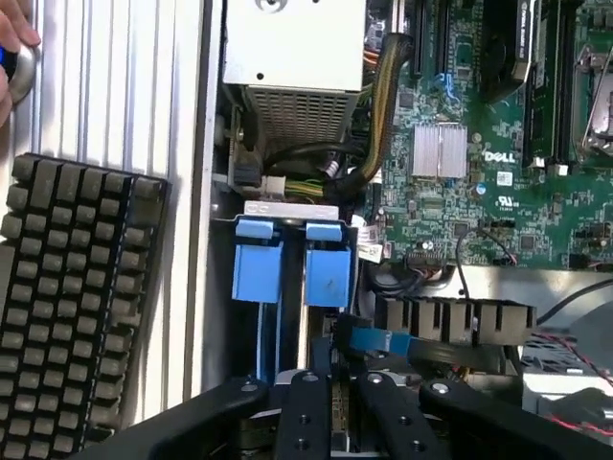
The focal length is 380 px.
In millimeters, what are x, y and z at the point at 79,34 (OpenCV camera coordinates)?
(-205, -180, 336)

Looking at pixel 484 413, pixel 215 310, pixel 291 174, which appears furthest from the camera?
pixel 291 174

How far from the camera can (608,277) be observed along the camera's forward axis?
0.326 metres

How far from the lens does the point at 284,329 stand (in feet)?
0.715

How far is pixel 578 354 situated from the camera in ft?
0.899

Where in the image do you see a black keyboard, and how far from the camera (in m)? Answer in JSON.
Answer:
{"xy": [66, 307], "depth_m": 0.301}

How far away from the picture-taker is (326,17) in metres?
0.169

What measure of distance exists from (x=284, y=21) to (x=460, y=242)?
21.3 centimetres

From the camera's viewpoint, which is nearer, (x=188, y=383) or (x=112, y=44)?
(x=188, y=383)

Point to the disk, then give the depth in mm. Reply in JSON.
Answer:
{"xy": [328, 278], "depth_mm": 180}

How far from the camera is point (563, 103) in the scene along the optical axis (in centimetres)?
31.2

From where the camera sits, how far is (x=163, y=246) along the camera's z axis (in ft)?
1.091

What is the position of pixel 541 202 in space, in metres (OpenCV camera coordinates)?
(0.202, -0.027, 0.321)

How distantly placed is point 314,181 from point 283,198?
0.026m

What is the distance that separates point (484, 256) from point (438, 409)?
0.255 meters

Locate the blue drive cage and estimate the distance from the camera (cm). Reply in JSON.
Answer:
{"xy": [259, 273], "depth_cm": 17.8}

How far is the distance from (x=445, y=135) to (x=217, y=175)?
0.209 meters

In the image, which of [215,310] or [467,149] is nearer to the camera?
[215,310]

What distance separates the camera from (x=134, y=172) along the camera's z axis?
337mm

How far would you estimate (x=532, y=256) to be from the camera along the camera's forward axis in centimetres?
32.1
